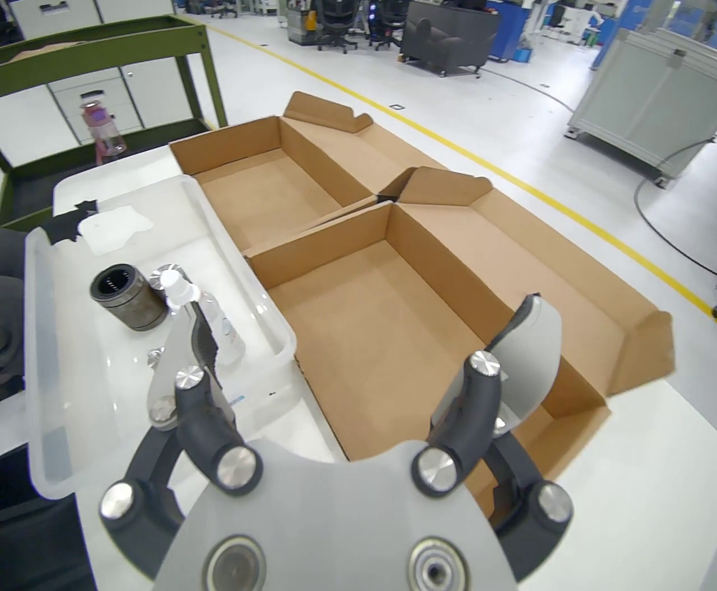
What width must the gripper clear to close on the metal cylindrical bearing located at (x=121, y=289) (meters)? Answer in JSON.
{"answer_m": 0.051}
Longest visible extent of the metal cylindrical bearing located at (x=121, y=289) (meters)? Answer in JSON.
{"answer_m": 0.084}
